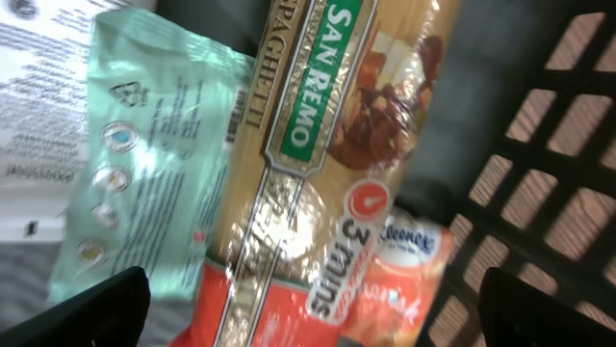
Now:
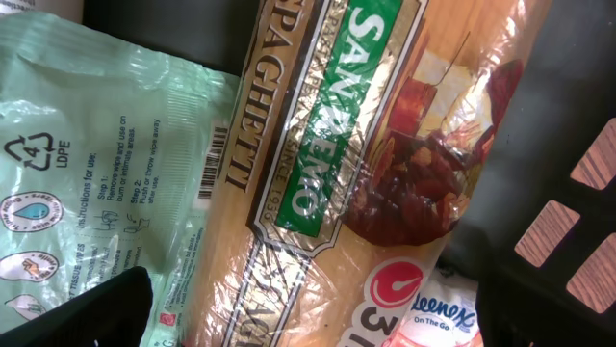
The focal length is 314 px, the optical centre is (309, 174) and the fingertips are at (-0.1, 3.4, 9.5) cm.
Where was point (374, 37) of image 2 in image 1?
[345, 23]
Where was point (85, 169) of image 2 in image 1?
[155, 109]
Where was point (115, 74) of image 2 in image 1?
[177, 49]
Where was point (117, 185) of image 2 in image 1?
[174, 123]
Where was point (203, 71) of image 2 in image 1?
[231, 52]
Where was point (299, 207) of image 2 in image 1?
[296, 140]
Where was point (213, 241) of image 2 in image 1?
[235, 168]
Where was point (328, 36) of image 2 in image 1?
[314, 23]
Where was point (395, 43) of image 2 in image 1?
[358, 28]
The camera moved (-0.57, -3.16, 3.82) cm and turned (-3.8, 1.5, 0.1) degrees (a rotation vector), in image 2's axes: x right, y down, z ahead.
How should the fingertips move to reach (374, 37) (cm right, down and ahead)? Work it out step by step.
In image 1: (345, 23)
Lens distortion: small
Corrected for the turn = (345, 23) rotated by (3.8, -1.5, -0.1) degrees = (338, -3)
Disparity in y = -3 - 37 = -40 px
Pixels from centre = -3 - 174 = -177 px
Depth = (focal length · move down - pixels from centre · move ahead) / disparity = (314 · (-3.16) - (-177) · 3.82) / (-40) = (-992.24 - (-676.14)) / (-40) = -316.1 / (-40) = 7.9 cm
Right of the camera = (x - centre x) · depth / focal length = (374 - 309) · 7.9 / 314 = 1.6 cm
Down from the camera = (y - centre y) · depth / focal length = (37 - 174) · 7.9 / 314 = -3.4 cm
From the fingertips = (right, down, depth) - fingertips = (1.6, -3.4, 7.9) - (-0.1, 3.4, 9.5) = (1.7, -6.8, -1.6) cm
Is that point where the fingertips would close? no
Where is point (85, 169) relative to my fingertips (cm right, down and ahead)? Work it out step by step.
In image 1: (155, 109)
Lens distortion: small
Corrected for the turn = (155, 109) rotated by (3.8, -1.5, -0.1) degrees = (142, 86)
Disparity in y = 86 - 169 = -83 px
Pixels from centre = 86 - 174 = -88 px
Depth = (focal length · move down - pixels from centre · move ahead) / disparity = (314 · (-3.16) - (-88) · 3.82) / (-83) = (-992.24 - (-336.16)) / (-83) = -656.08 / (-83) = 7.9 cm
Right of the camera = (x - centre x) · depth / focal length = (85 - 309) · 7.9 / 314 = -5.6 cm
Down from the camera = (y - centre y) · depth / focal length = (169 - 174) · 7.9 / 314 = -0.1 cm
From the fingertips = (right, down, depth) - fingertips = (-5.6, -0.1, 7.9) - (-0.1, 3.4, 9.5) = (-5.5, -3.5, -1.6) cm
Is that point where the fingertips would close? no
